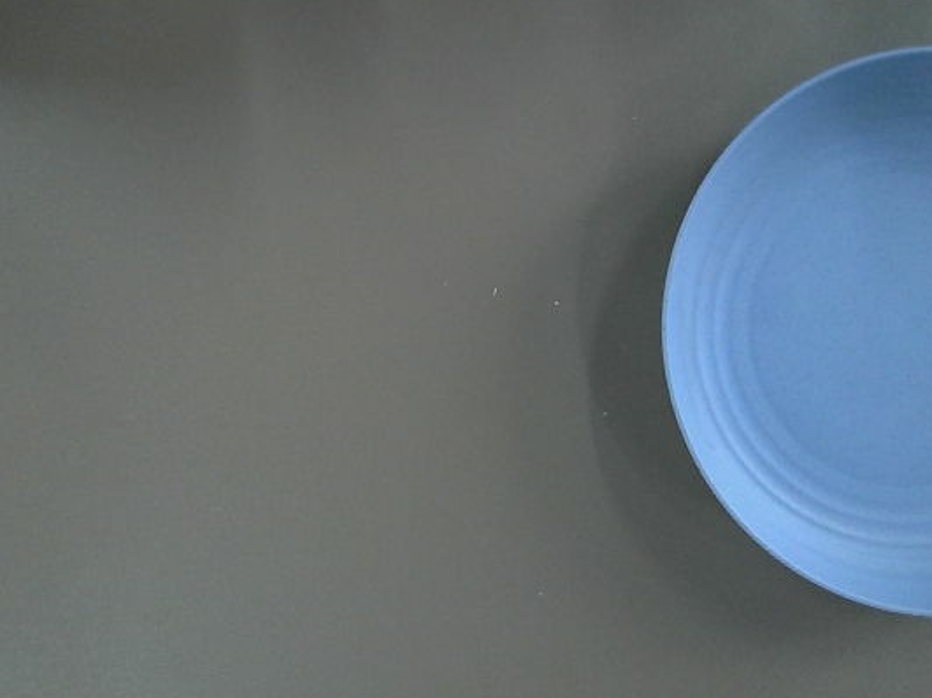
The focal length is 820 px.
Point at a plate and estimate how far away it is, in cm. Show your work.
Position in the image: (818, 283)
Edge pixels: (816, 79), (816, 581)
Size in pixels = 581 - 79 = 502 px
Physical size: about 19.9 cm
Depth = focal length * physical size / size in pixels = 820 * 19.9 / 502 = 32.5 cm
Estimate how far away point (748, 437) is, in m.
0.340
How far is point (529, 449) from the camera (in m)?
0.350
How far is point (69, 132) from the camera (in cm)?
35.7
